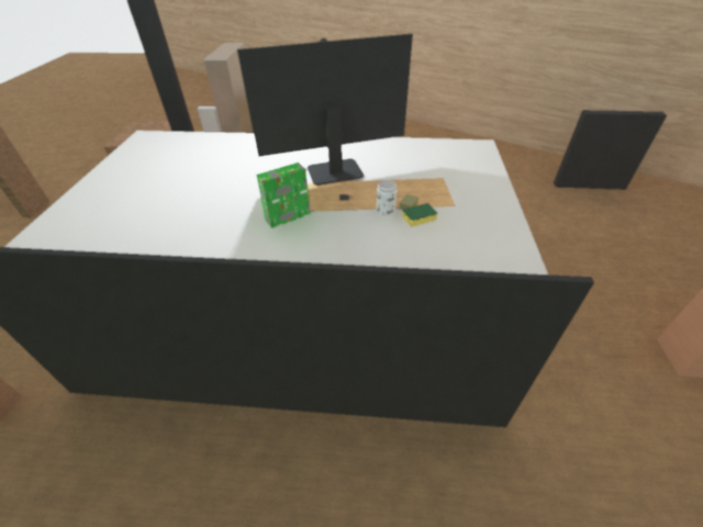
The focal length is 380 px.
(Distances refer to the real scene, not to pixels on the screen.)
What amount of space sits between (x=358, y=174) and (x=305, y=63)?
46.5 centimetres

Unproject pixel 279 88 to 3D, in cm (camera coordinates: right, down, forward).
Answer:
(-25.3, -61.6, 134.5)

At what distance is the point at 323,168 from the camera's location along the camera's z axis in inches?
64.54

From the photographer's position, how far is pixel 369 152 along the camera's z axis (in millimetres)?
1768

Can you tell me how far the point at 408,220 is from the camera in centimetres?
135.7

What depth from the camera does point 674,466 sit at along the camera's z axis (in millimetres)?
1394

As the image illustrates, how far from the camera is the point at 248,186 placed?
1567 millimetres

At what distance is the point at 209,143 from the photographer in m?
1.855

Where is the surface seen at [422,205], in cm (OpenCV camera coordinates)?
(25.7, -21.0, 139.0)

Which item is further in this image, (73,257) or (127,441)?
(127,441)

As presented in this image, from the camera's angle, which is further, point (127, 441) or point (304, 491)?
point (127, 441)

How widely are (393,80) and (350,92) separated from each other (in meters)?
0.170

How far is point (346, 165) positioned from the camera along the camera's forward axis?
165.7 centimetres

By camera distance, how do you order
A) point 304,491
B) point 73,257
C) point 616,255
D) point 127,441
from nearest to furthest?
1. point 73,257
2. point 304,491
3. point 127,441
4. point 616,255

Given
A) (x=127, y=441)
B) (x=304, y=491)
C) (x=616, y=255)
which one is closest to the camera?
(x=304, y=491)

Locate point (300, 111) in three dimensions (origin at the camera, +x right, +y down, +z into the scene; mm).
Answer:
(-189, -564, 1419)

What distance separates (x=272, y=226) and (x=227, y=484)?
3.069 ft

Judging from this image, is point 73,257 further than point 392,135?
No

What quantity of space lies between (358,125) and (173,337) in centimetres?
103.9

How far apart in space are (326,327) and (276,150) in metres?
0.749

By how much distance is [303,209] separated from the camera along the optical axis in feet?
4.531

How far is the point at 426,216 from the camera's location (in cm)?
134.9

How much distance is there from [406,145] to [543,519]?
1.559 metres
